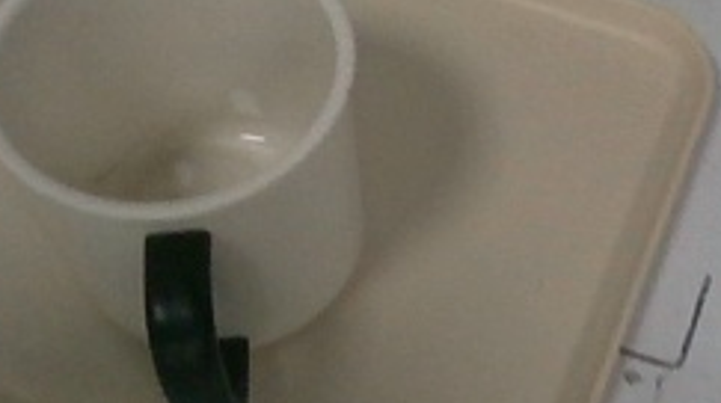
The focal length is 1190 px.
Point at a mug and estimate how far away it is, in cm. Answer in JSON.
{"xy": [164, 72], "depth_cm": 36.2}
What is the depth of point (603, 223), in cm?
38.5
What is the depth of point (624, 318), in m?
0.355
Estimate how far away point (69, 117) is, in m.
0.336
